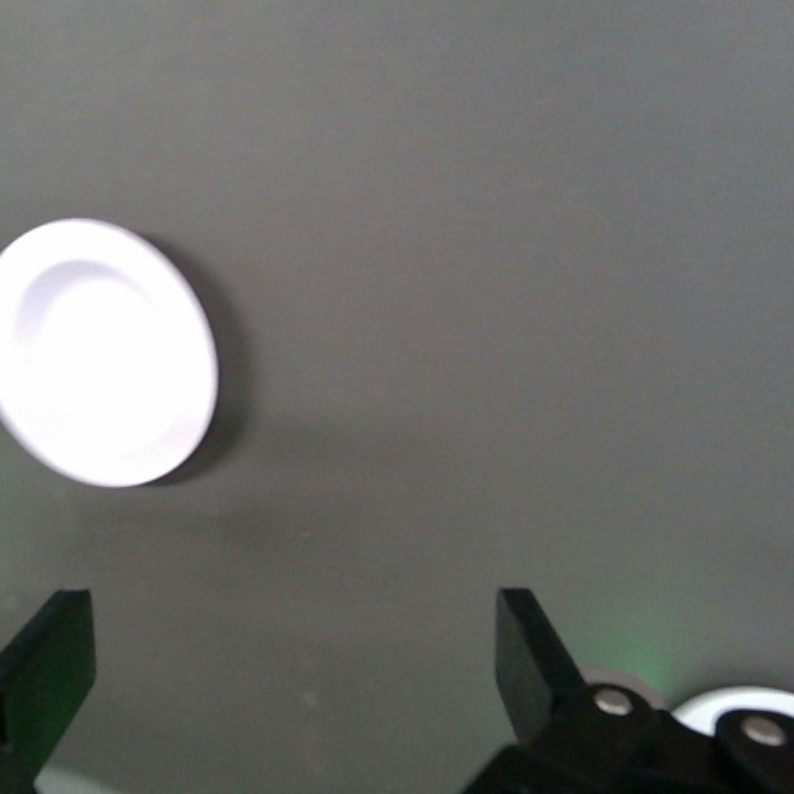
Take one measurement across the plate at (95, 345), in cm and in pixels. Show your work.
True size ≈ 21.7 cm
Edges: (33, 229), (157, 477)
Apparent size = √((157 − 33)² + (477 − 229)²) = 277 px
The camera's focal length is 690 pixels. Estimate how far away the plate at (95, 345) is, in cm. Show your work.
Distance from the camera = focal length × true size / apparent size = 690 × 21.7 / 277 = 54.1 cm
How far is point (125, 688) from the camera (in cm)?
68.1
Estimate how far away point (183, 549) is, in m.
0.61
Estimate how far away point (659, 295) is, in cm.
44.3
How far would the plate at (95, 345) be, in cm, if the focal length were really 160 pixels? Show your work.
Distance from the camera = focal length × true size / apparent size = 160 × 21.7 / 277 = 12.5 cm
